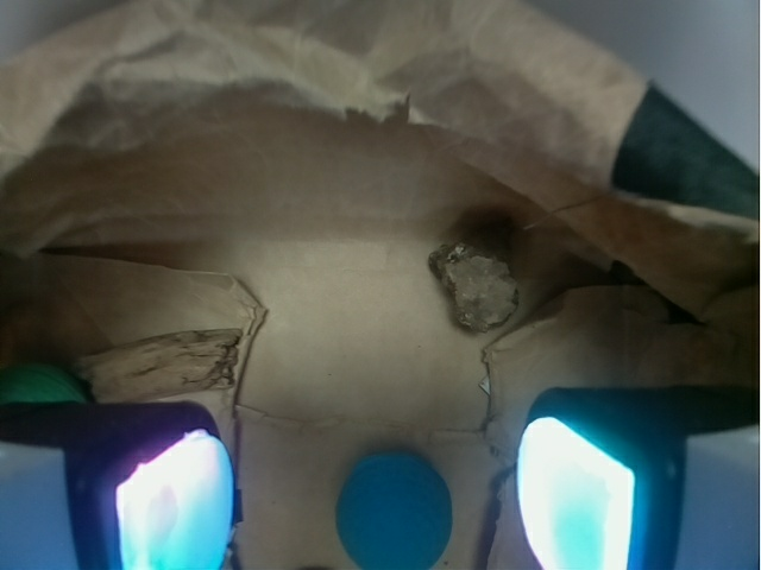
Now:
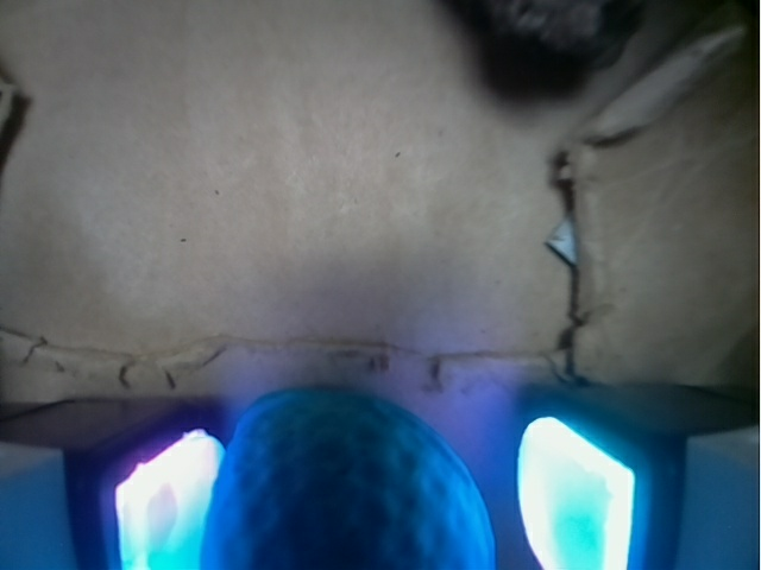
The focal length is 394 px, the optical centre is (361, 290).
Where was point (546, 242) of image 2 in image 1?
[478, 384]
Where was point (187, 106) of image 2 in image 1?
[335, 321]
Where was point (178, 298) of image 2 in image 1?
[326, 398]
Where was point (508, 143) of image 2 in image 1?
[464, 343]
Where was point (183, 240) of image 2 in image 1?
[329, 374]
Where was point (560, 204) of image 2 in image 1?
[485, 370]
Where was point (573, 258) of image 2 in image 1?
[489, 392]
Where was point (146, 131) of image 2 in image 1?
[318, 330]
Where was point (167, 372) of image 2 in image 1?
[319, 429]
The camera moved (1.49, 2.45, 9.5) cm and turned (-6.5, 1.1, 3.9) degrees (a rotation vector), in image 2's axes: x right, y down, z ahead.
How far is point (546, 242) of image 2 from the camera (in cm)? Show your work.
In image 1: (478, 384)
Lens distortion: small
With the camera's turn undone = (478, 384) rotated by (6.5, -1.1, -3.9) degrees = (472, 330)
Shift in y = 330 − 242 = 88 px
Pixels from centre = 330 − 290 = 40 px
Depth = (focal length × move down − pixels from centre × move ahead) ÷ shift = (394 × 2.45 − 40 × 9.5) ÷ 88 = (965.3 − 380) ÷ 88 = 585.3 ÷ 88 = 6.7 cm
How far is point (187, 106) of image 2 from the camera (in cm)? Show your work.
In image 1: (335, 321)
Lens distortion: small
With the camera's turn undone = (335, 321) rotated by (6.5, -1.1, -3.9) degrees = (328, 278)
Shift in y = 278 − 106 = 172 px
Pixels from centre = 278 − 290 = -12 px
Depth = (focal length × move down − pixels from centre × move ahead) ÷ shift = (394 × 2.45 − (-12) × 9.5) ÷ 172 = (965.3 − (-114)) ÷ 172 = 1079.3 ÷ 172 = 6.3 cm
